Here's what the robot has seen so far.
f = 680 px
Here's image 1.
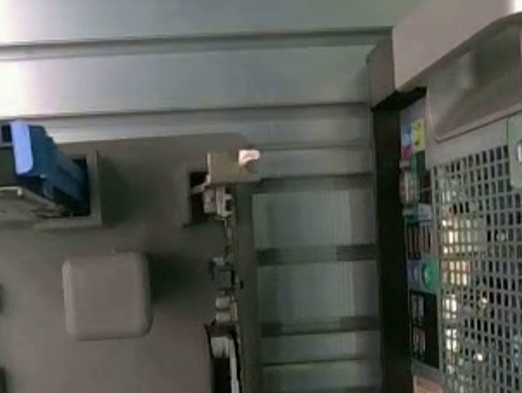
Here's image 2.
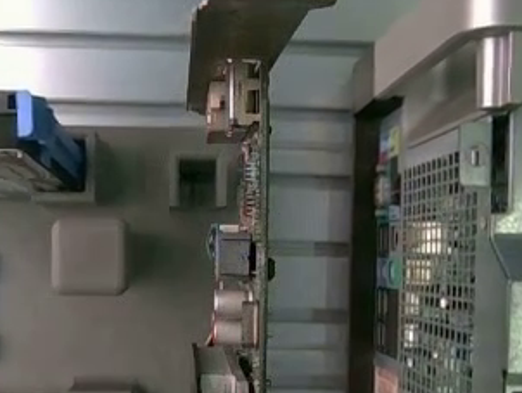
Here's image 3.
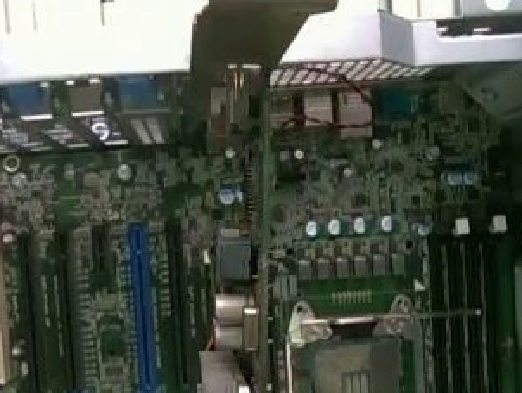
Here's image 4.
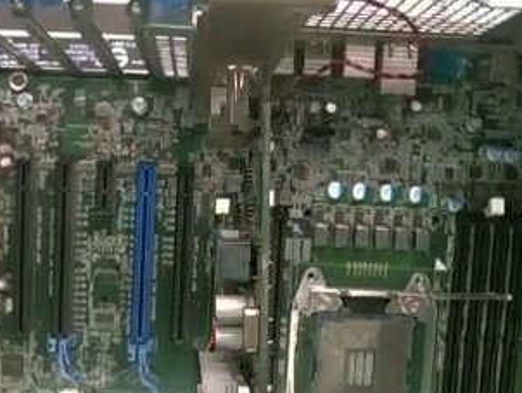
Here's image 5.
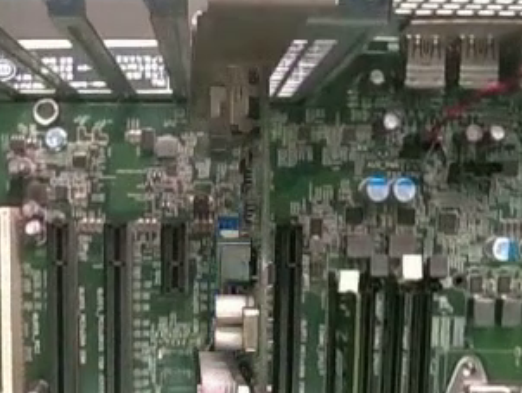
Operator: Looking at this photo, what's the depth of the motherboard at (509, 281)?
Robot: Measured from the camera, the motherboard at (509, 281) is 9.9 inches away.
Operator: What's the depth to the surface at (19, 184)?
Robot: The distance from the camera to the surface at (19, 184) comes out to 9.4 inches.
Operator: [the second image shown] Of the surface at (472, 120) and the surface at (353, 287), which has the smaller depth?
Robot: The nearer to the camera, of the surface at (472, 120) and the surface at (353, 287), is the surface at (472, 120).
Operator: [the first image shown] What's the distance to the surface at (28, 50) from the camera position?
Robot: The distance from the camera to the surface at (28, 50) is 14.7 inches.
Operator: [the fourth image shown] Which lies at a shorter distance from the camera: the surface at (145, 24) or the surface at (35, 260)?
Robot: Between the surface at (145, 24) and the surface at (35, 260), the one closer to the camera is the surface at (145, 24).
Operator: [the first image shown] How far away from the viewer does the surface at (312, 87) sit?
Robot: The camera depth at the surface at (312, 87) is 15.4 inches.
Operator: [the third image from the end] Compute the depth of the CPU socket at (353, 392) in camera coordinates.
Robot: In camera coordinates, the CPU socket at (353, 392) has a depth of 14.8 inches.
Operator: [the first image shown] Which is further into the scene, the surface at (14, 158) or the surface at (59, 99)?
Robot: Seen from the camera, of the surface at (14, 158) and the surface at (59, 99) the further one is the surface at (59, 99).
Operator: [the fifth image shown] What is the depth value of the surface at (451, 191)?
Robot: The estimated depth of the surface at (451, 191) from the camera is 9.9 inches.
